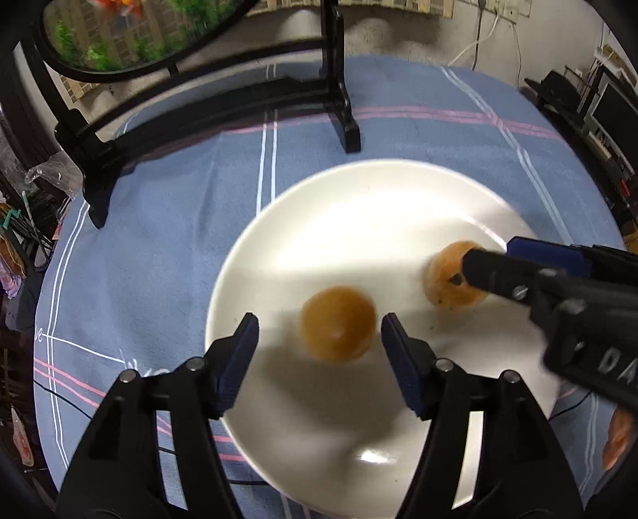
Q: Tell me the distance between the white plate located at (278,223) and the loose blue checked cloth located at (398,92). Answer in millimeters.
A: 266
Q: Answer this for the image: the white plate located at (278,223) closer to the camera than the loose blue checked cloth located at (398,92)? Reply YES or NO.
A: YES
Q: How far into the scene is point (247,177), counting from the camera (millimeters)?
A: 229
